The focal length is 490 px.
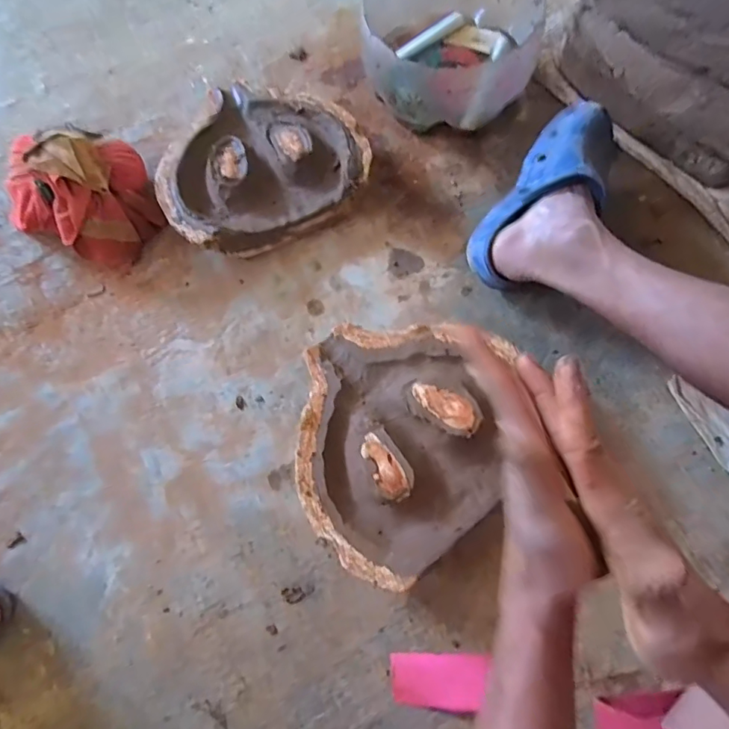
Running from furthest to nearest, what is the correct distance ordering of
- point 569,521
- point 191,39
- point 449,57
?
1. point 191,39
2. point 449,57
3. point 569,521

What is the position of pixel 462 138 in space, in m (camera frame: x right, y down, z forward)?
(0.143, -0.329, 0.720)

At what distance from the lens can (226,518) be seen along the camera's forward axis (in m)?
0.561

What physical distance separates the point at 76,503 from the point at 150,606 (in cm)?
14.7

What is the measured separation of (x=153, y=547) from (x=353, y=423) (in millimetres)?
263

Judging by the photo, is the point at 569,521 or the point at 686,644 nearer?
the point at 686,644

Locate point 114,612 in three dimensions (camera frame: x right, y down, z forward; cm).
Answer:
(-26.9, 26.6, 53.2)

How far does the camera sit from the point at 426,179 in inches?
27.36

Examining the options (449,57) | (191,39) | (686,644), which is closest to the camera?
(686,644)

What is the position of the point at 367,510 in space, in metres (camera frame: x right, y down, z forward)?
(0.004, 0.152, 0.515)

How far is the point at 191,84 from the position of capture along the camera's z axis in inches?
30.41

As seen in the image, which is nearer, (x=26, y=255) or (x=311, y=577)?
(x=311, y=577)

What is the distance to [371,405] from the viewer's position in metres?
0.553

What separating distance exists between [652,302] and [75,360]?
66.7 centimetres

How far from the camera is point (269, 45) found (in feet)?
2.605

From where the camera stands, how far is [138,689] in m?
0.504

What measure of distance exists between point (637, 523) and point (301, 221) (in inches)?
21.04

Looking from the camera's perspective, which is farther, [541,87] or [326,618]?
[541,87]

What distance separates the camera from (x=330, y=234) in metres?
0.663

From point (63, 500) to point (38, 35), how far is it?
30.91 inches

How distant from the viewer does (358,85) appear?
759 mm

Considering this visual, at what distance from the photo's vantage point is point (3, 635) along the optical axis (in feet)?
1.678

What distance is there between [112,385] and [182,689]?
0.349m
